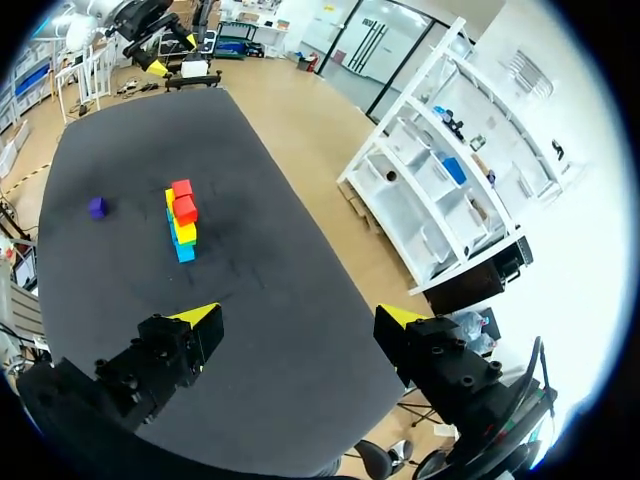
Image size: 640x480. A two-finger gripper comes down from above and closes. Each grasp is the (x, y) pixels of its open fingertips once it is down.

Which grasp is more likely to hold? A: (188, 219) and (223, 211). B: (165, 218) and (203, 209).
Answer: B

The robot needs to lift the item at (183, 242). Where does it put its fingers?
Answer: [[167, 214], [200, 206]]

